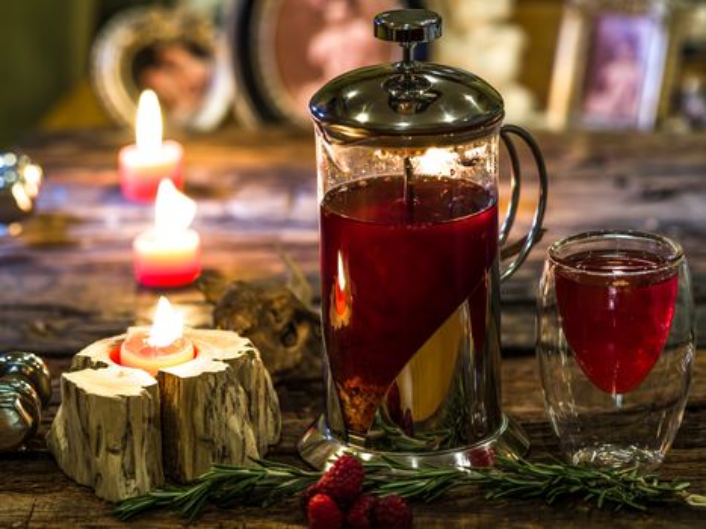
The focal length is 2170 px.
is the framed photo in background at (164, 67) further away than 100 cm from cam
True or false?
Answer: True.
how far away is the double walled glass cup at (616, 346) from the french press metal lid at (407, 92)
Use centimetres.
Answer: 15.0 cm.
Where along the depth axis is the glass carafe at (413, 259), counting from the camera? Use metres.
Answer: 0.967 m.
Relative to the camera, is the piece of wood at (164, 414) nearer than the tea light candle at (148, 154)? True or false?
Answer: True.
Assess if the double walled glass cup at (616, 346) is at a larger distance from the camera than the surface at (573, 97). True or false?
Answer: False.
